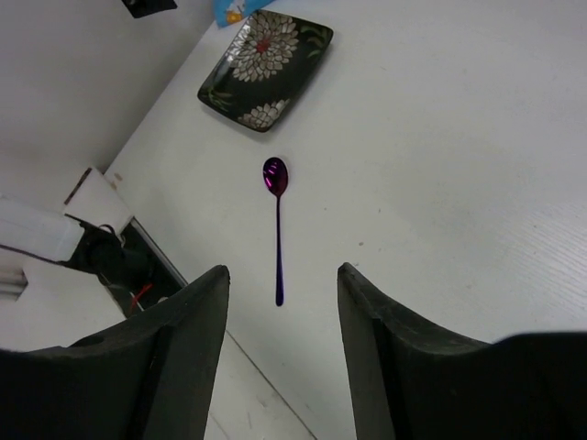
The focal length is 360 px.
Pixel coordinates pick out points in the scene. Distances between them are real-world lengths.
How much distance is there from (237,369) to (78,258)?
258 mm

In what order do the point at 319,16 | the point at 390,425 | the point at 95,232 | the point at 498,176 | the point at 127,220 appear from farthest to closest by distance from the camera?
the point at 127,220 → the point at 319,16 → the point at 95,232 → the point at 498,176 → the point at 390,425

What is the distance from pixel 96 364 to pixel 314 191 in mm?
455

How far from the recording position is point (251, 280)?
1.652 ft

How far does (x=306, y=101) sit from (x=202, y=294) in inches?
19.30

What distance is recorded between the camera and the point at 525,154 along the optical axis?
388mm

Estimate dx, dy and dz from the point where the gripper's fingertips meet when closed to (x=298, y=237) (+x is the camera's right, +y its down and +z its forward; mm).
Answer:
(10, 1, 339)

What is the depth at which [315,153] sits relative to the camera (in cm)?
51.3

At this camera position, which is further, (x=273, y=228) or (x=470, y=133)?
(x=273, y=228)

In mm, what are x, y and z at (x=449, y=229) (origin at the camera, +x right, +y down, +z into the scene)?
(172, 8, 403)

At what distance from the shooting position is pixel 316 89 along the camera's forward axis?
0.546m

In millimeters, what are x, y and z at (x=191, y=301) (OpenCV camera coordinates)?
(-29, 22, 101)

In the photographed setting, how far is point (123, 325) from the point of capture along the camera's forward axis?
85 mm

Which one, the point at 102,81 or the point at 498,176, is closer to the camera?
the point at 498,176

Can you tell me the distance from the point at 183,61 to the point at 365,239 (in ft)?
1.866

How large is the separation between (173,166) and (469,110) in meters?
0.478

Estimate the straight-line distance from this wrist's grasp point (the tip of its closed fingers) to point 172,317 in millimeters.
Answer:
66

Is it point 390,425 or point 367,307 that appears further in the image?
point 367,307

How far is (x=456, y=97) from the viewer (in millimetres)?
442

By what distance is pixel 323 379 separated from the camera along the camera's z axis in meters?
0.420

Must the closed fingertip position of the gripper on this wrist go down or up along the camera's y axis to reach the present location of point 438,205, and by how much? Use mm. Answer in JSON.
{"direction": "up", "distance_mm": 39}

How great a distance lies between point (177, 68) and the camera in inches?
29.59

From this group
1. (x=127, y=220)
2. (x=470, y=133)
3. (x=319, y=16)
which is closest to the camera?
(x=470, y=133)

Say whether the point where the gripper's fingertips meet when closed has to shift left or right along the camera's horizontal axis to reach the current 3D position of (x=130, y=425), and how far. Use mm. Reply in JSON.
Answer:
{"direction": "left", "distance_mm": 25}

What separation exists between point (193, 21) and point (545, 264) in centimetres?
73.3

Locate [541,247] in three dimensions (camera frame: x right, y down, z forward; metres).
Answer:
(0.245, 0.025, 0.357)

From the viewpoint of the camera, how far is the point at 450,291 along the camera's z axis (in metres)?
0.385
